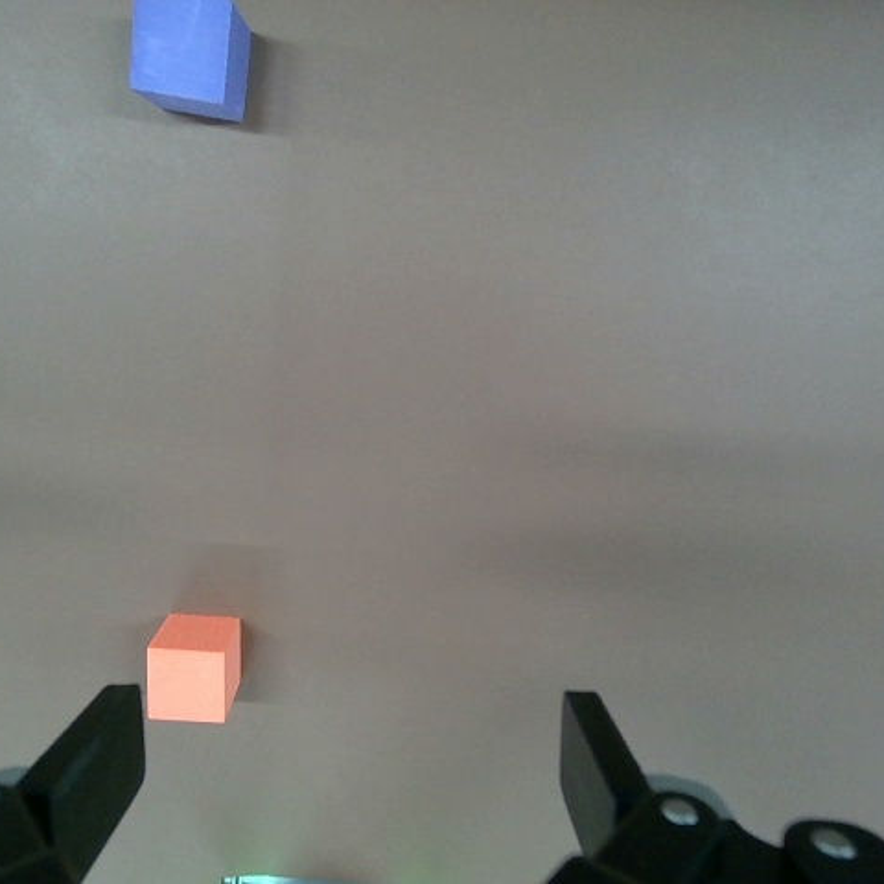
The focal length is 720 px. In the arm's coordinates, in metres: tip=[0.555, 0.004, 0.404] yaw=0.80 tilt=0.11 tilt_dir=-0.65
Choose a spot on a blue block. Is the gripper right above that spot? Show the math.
Blue block: at (190, 45)
Spot straight below the gripper: (379, 405)
Offset right in the image ≈ -0.114 m
Offset up in the image ≈ 0.241 m
Image right, in the arm's axes = (cos(yaw), sin(yaw)) = (cos(0.80), sin(0.80)) = (0.697, 0.717)
Image up, in the arm's axes = (-sin(yaw), cos(yaw)) = (-0.717, 0.697)
Move = offset right * image right + offset up * image up = -0.114 * (0.697, 0.717) + 0.241 * (-0.717, 0.697) = (-0.252, 0.086) m
New position = tip + move = (0.555, 0.004) + (-0.252, 0.086) = (0.303, 0.090) m
Length of the move = sqrt((-0.252)^2 + 0.086^2) = 0.266 m
Lined up (within 0.02 m)? 0.266 >= 0.02, so no
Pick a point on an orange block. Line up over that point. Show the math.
Orange block: at (194, 652)
Spot straight below the gripper: (379, 405)
Offset right in the image ≈ -0.145 m
Offset up in the image ≈ -0.181 m
Image right, in the arm's axes = (cos(yaw), sin(yaw)) = (cos(0.80), sin(0.80)) = (0.697, 0.717)
Image up, in the arm's axes = (-sin(yaw), cos(yaw)) = (-0.717, 0.697)
Move = offset right * image right + offset up * image up = -0.145 * (0.697, 0.717) + (-0.181) * (-0.717, 0.697) = (0.029, -0.230) m
New position = tip + move = (0.555, 0.004) + (0.029, -0.230) = (0.584, -0.226) m
Length of the move = sqrt(0.029^2 + (-0.230)^2) = 0.232 m
Lined up before moving (within 0.02 m)? 0.232 >= 0.02, so no
